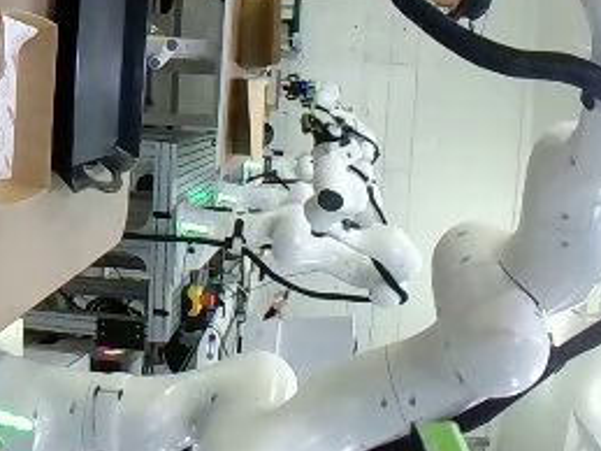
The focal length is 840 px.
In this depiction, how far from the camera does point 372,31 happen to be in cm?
462.9

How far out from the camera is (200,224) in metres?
2.652

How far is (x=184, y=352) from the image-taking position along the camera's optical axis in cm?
267.3

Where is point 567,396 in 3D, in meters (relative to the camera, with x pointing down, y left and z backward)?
(0.982, -1.543, -4.630)

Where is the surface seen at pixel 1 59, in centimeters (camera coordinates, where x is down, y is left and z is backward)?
(-12.4, 22.4, -59.7)

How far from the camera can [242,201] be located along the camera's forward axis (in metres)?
2.982

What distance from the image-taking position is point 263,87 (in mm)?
2531

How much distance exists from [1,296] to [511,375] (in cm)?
48.4

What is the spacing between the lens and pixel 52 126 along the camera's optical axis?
72.5cm

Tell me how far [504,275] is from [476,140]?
409.4 cm

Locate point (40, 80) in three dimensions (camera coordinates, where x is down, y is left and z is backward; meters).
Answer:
(-0.127, 0.227, -0.707)

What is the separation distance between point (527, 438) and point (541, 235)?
4.443 metres

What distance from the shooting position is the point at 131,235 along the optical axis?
2.444 metres

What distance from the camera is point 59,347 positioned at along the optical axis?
8.066 feet

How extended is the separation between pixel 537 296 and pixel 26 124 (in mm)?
495

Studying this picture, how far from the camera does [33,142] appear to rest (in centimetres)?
71.2
